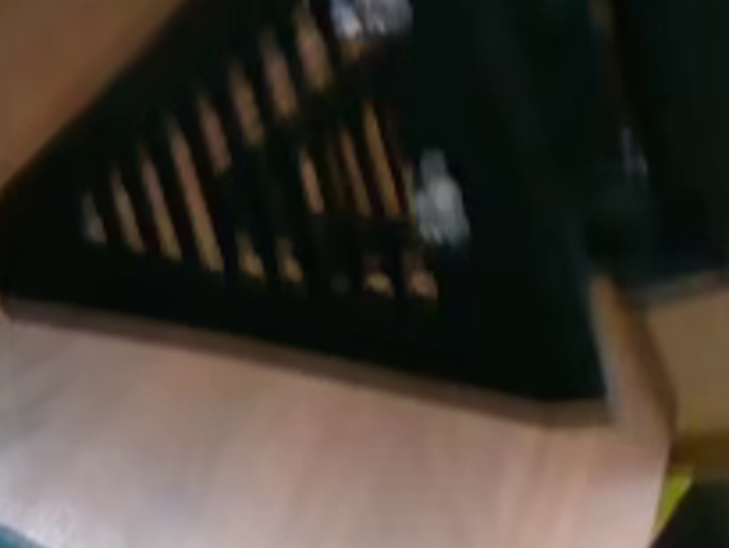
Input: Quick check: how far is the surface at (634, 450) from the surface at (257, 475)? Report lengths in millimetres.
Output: 359 millimetres.
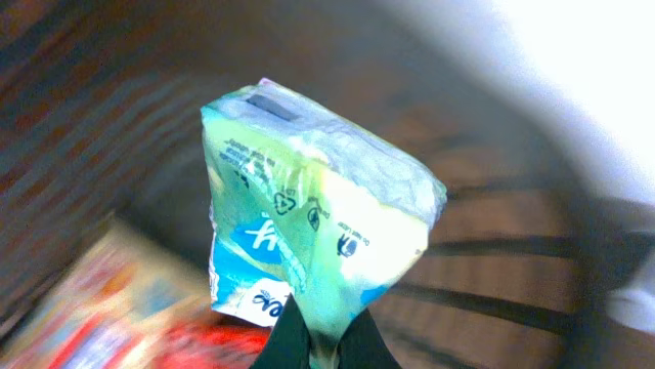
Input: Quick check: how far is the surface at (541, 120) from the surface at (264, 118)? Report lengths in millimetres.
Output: 466 millimetres.
